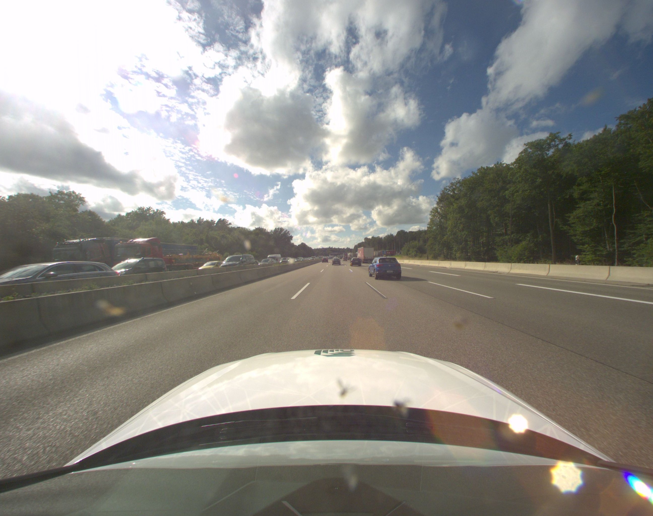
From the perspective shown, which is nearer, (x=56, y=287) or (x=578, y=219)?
(x=56, y=287)

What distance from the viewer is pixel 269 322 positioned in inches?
229

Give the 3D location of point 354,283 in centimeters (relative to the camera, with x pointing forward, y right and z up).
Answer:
(1438, 135, -157)

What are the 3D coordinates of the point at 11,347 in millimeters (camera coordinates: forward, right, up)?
(4404, -5758, -1612)

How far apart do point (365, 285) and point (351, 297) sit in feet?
13.4

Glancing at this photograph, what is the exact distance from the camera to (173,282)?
9238 millimetres

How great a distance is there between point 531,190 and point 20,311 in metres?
55.8

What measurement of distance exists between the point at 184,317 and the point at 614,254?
2508 inches

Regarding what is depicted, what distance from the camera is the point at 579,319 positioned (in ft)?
18.6

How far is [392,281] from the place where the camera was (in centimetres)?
1475

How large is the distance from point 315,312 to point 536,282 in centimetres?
1332

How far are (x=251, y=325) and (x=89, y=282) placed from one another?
5.74m

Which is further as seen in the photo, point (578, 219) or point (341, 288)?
point (578, 219)

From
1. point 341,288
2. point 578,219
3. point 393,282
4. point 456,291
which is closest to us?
point 456,291

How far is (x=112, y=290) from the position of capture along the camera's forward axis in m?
6.75

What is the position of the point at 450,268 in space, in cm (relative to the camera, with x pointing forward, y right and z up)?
(2911, 1423, -137)

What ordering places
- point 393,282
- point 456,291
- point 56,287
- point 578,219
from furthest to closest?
point 578,219 > point 393,282 > point 456,291 > point 56,287

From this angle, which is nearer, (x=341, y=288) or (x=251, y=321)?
(x=251, y=321)

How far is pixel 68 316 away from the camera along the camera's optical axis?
5.49 metres

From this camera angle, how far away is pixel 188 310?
7.49m

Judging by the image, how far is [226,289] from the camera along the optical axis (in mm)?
12480

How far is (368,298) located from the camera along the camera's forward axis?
9108mm

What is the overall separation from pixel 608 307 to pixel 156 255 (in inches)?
1099
